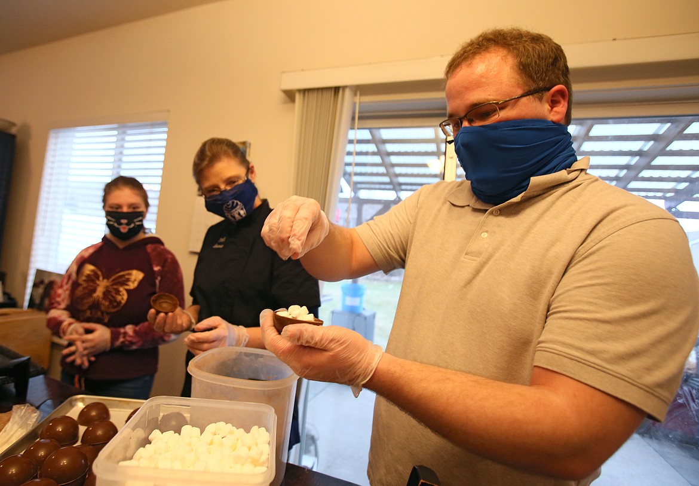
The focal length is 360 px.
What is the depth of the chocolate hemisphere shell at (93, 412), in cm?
102.3
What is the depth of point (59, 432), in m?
0.920
